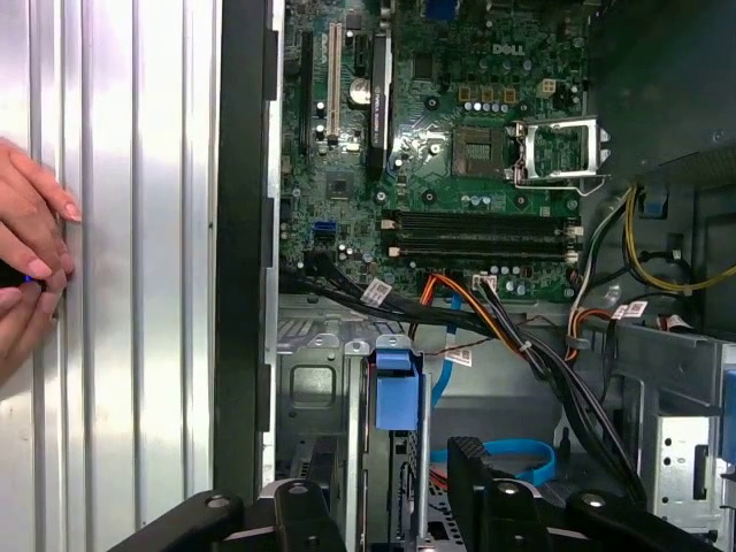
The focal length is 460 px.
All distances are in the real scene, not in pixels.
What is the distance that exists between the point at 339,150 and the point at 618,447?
0.282m

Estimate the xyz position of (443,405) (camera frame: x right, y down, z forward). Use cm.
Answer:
(6.7, 10.6, 38.9)

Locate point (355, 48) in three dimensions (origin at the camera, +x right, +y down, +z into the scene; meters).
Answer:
(-0.007, -0.180, 0.351)

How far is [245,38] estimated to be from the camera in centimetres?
20.1

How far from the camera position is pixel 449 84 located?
35.8cm

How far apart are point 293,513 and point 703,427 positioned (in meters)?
0.232

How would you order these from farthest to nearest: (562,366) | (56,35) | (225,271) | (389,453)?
(56,35) > (562,366) > (389,453) > (225,271)

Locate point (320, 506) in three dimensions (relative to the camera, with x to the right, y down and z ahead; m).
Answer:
(-0.010, 0.050, 0.101)

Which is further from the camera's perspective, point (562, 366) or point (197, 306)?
point (197, 306)

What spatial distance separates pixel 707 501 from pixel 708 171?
21.1 cm

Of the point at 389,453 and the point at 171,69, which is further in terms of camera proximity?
the point at 171,69

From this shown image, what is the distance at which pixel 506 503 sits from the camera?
10.8cm

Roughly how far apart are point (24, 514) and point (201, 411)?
0.548ft

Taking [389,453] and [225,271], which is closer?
[225,271]

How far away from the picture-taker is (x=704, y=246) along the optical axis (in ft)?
1.245

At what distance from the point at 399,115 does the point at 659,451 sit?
0.932ft

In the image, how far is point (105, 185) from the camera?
14.60 inches

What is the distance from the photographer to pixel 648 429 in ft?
0.786

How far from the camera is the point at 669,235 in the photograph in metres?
0.389

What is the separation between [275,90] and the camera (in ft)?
0.682

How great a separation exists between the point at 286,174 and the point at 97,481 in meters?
0.298

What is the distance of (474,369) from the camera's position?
1.281ft

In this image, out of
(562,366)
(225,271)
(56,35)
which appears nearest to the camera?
(225,271)
